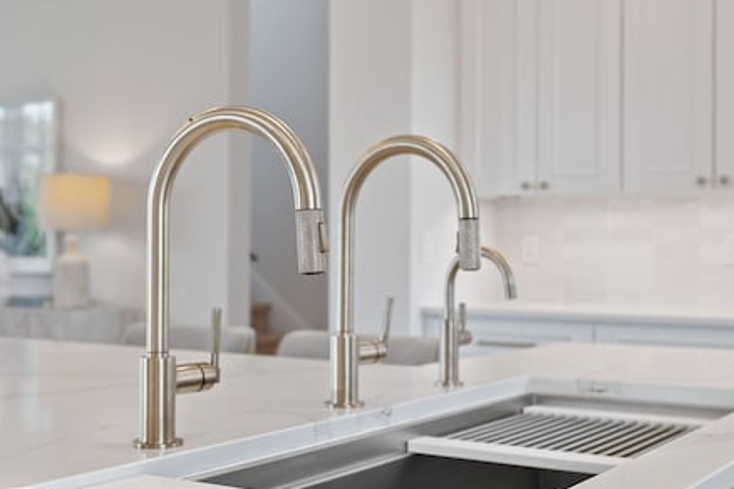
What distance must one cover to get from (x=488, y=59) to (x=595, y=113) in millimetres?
505

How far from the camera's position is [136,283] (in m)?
5.57

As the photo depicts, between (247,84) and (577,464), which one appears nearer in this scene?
(577,464)

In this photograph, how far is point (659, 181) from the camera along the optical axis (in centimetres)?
392

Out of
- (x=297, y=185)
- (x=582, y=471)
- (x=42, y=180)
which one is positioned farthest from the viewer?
(x=42, y=180)

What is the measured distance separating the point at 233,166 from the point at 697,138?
2311mm

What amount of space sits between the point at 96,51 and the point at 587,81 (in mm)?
2835

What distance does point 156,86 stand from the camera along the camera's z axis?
550cm

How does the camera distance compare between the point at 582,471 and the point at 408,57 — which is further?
the point at 408,57

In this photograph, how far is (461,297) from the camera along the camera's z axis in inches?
170

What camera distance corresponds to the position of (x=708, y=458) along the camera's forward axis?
123 cm

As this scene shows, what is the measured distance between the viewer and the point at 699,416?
5.96 feet

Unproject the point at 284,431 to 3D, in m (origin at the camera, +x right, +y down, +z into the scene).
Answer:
(-0.10, 0.23, 1.35)

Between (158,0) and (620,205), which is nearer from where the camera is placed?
(620,205)

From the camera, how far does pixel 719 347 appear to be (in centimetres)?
354

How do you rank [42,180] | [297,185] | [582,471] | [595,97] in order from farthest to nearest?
[42,180] → [595,97] → [582,471] → [297,185]

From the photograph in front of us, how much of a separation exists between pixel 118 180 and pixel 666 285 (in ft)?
9.40

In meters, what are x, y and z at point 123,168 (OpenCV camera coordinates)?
(-1.26, -0.39, 5.60)

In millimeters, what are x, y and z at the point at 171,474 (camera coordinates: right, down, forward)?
(-215, 254, 1188)

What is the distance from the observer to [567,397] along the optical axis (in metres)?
1.93

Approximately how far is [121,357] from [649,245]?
2.60m

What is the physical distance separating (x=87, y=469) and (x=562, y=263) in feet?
11.5

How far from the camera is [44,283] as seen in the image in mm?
5908
